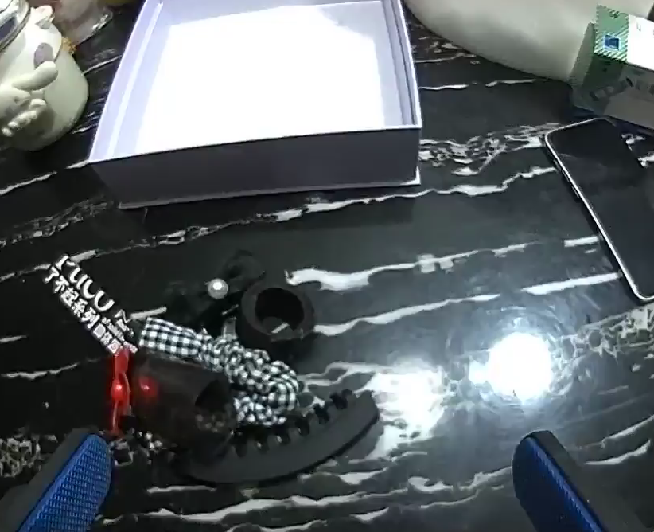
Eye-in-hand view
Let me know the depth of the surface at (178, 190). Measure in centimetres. The surface at (178, 190) sits about 33.9 cm away.
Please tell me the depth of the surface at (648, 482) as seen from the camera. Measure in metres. The camera is 0.233 m from the surface at (648, 482).
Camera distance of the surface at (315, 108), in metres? Estimated at 0.370 m.
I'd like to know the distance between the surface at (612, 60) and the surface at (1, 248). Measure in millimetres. About 504 mm, straight-line.
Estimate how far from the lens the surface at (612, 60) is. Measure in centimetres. 28.6 cm, roughly.
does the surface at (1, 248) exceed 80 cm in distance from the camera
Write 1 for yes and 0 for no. 0
